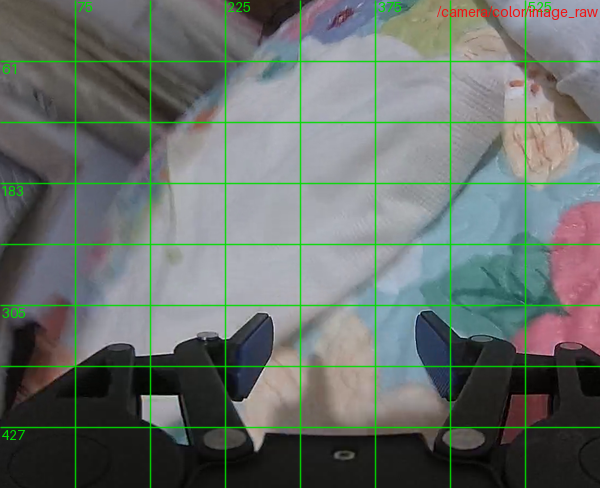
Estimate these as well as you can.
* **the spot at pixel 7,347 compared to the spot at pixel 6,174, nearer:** the spot at pixel 7,347
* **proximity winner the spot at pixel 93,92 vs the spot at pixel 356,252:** the spot at pixel 356,252
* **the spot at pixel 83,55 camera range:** 132.1 centimetres
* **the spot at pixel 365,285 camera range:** 20.3 centimetres
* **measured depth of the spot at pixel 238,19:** 96.3 centimetres
